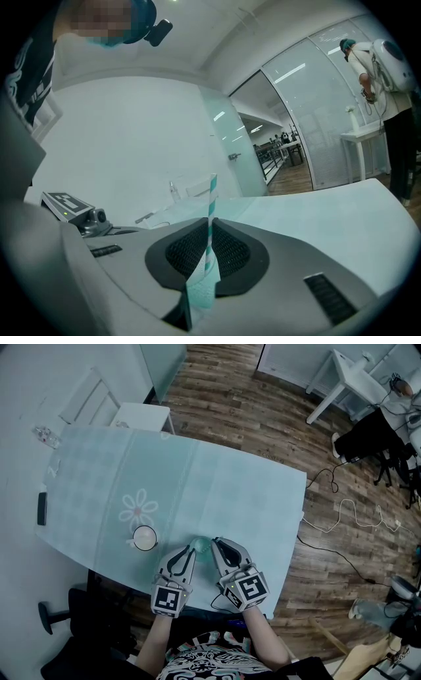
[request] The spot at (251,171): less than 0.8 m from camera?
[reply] No.
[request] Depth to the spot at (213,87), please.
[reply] Approximately 2.06 m.
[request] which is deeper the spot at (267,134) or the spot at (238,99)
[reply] The spot at (267,134).
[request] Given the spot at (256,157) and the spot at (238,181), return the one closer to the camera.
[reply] The spot at (238,181).
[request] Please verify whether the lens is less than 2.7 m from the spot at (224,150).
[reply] Yes.
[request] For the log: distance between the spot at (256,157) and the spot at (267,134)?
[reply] Approximately 1.84 m.
